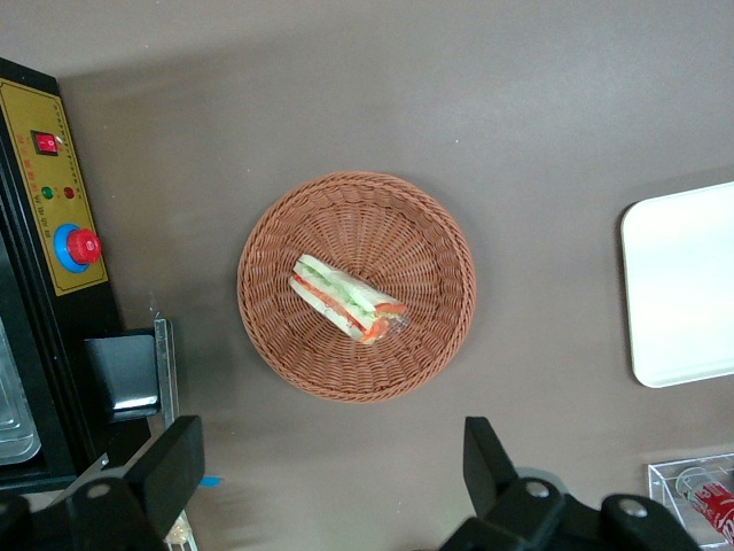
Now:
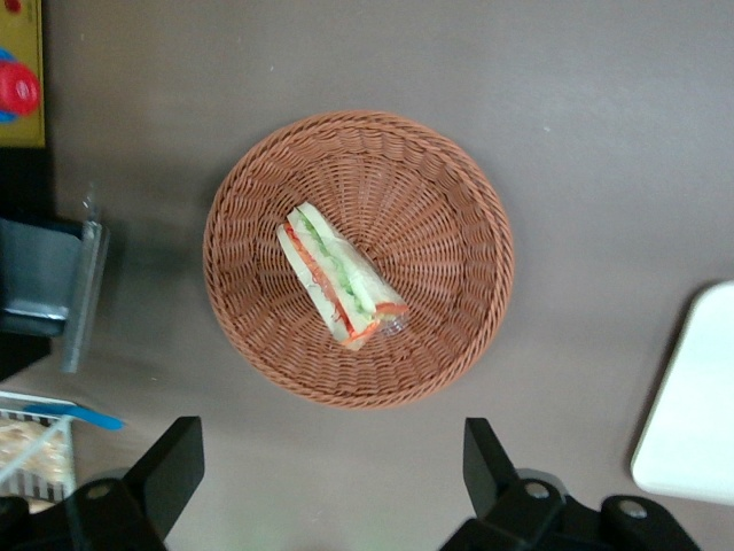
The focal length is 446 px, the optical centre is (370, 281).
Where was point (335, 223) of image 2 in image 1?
[329, 262]
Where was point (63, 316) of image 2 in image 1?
[156, 399]
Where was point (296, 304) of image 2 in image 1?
[322, 333]
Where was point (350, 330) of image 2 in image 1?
[363, 329]
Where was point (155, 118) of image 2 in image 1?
[178, 234]
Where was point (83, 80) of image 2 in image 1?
[121, 226]
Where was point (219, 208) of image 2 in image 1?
[243, 279]
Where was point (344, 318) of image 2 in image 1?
[356, 323]
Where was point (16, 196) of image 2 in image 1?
[99, 322]
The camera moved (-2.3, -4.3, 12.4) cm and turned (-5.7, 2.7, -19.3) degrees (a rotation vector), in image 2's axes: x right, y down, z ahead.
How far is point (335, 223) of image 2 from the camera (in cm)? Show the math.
In image 1: (329, 262)
Lens distortion: small
With the camera's turn undone = (329, 262) rotated by (5.7, -2.7, 19.3) degrees = (324, 202)
Shift in y = 202 - 223 = -21 px
Pixels from centre = 202 - 281 = -79 px
Depth = (focal length * move down - pixels from centre * move ahead) / shift = (446 * (-4.3) - (-79) * 12.4) / (-21) = (-1917.8 - (-979.6)) / (-21) = -938.2 / (-21) = 44.7 cm
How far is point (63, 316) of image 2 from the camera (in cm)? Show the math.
In image 1: (156, 399)
Lens distortion: small
With the camera's turn undone = (156, 399) rotated by (5.7, -2.7, 19.3) degrees = (113, 275)
Shift in x = 113 - 63 = 50 px
Pixels from centre = 113 - 370 = -257 px
Depth = (focal length * move right - pixels from centre * move ahead) / shift = (446 * (-2.3) - (-257) * 12.4) / 50 = (-1025.8 - (-3186.8)) / 50 = 2161 / 50 = 43.2 cm
